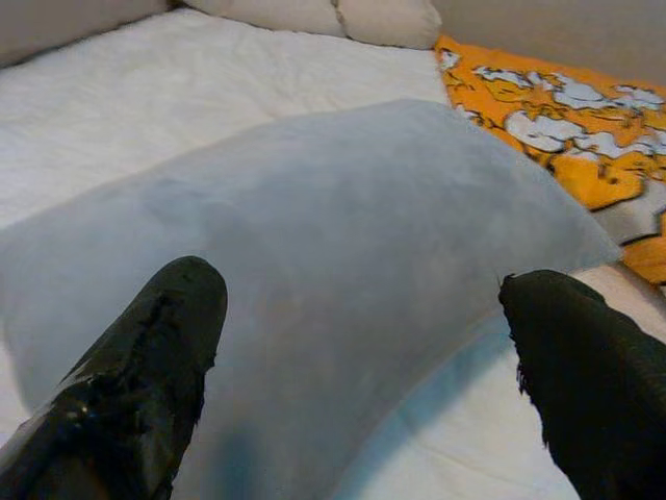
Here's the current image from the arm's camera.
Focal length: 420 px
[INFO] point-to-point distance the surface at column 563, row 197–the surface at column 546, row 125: 0.478m
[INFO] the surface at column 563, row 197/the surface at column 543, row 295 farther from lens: The surface at column 563, row 197
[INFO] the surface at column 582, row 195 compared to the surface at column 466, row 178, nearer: The surface at column 466, row 178
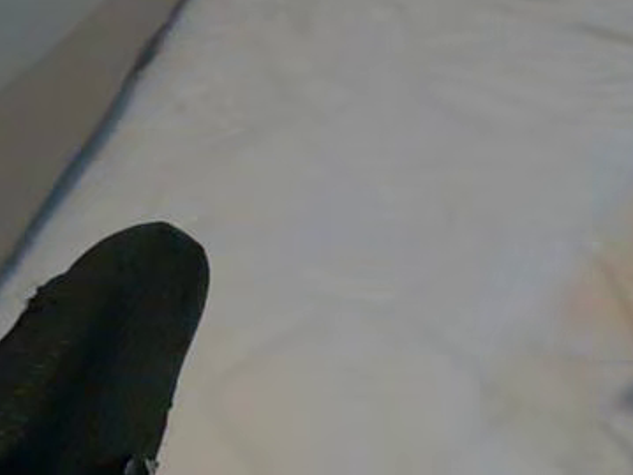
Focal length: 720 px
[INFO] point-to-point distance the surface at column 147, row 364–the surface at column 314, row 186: 0.423m
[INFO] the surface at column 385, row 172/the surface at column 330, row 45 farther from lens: The surface at column 330, row 45
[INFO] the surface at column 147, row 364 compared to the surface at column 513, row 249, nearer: The surface at column 147, row 364
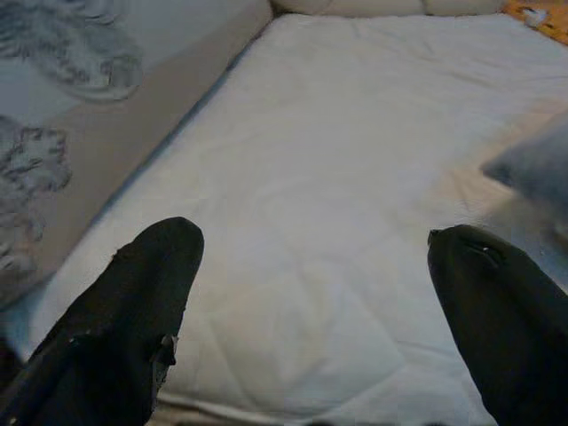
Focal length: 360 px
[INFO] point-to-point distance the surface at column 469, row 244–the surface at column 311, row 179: 0.338m
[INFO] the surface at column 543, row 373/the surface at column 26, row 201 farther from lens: The surface at column 26, row 201
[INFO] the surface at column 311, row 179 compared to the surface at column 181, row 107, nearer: The surface at column 311, row 179
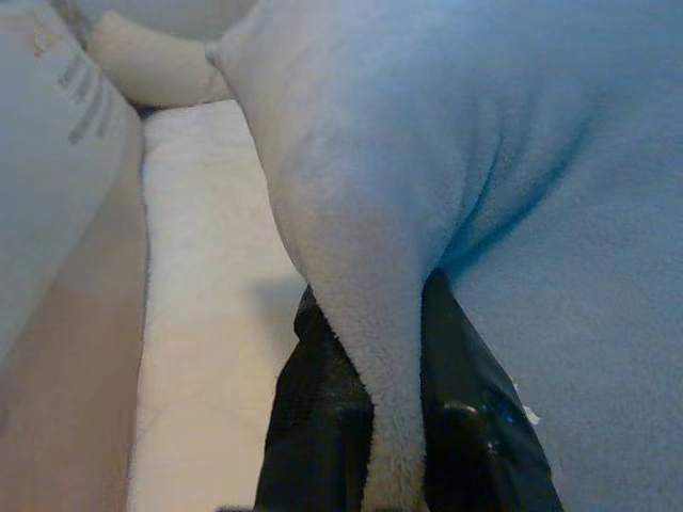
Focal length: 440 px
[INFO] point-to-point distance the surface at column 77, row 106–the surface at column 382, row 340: 0.618m
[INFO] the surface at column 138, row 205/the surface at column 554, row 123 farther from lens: The surface at column 138, row 205
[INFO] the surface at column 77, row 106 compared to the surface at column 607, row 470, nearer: The surface at column 607, row 470
